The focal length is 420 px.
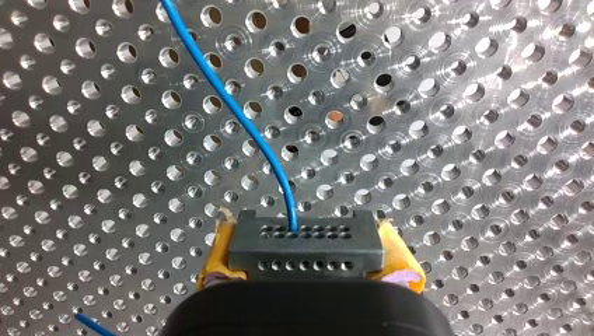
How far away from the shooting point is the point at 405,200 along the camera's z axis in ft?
0.72

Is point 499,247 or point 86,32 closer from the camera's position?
point 86,32

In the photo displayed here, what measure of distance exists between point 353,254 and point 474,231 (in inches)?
5.43

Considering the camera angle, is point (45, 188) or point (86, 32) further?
point (45, 188)

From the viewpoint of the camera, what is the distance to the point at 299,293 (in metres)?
0.08

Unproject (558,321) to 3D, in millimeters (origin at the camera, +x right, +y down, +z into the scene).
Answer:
(151, 82, 246)

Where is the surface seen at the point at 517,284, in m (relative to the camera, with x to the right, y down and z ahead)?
(0.123, 0.059, 0.237)

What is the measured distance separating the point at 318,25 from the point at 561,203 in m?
0.15

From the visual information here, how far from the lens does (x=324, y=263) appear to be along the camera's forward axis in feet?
0.37

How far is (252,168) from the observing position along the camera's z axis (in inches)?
8.64

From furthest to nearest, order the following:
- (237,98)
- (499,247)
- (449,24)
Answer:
(499,247)
(237,98)
(449,24)

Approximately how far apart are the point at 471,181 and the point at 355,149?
0.06 meters

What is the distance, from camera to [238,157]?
0.22 meters

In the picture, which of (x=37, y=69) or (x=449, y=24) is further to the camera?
(x=37, y=69)

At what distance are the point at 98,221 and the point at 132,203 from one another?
2.6cm

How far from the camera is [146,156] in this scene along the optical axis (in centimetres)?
22.2

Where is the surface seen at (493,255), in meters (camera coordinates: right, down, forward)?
(0.106, 0.041, 0.230)

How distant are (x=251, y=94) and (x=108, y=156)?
0.283 ft

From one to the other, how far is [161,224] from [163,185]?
2.5 cm

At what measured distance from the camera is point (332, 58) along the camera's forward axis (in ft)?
0.62

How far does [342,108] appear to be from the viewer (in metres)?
0.20

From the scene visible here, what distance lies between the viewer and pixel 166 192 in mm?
231

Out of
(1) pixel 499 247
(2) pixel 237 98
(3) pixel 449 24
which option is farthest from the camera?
(1) pixel 499 247
